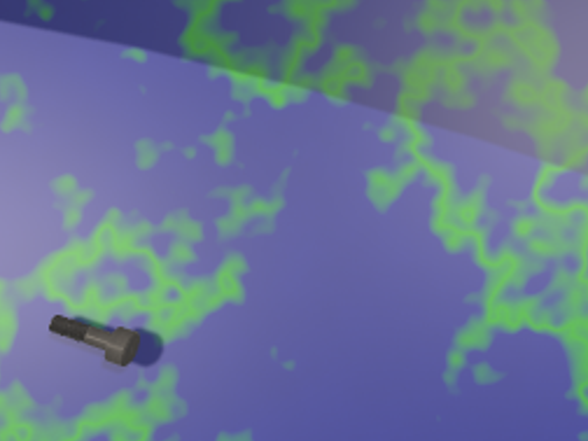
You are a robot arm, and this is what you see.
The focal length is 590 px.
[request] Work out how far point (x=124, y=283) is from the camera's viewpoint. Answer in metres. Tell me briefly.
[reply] Point (x=124, y=283) is at a depth of 0.196 metres.
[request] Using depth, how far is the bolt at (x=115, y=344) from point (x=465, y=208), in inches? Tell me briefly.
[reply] Taking depth into account, the bolt at (x=115, y=344) and point (x=465, y=208) are 4.6 inches apart.
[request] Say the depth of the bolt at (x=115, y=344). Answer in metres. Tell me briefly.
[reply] The camera sees the bolt at (x=115, y=344) at a depth of 0.182 metres.
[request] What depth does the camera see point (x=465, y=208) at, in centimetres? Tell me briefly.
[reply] Seen from the camera, point (x=465, y=208) lies at a depth of 18.6 centimetres.
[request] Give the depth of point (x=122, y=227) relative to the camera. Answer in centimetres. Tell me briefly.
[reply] The camera is separated from point (x=122, y=227) by 19.8 centimetres.
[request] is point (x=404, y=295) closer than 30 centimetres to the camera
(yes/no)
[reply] yes
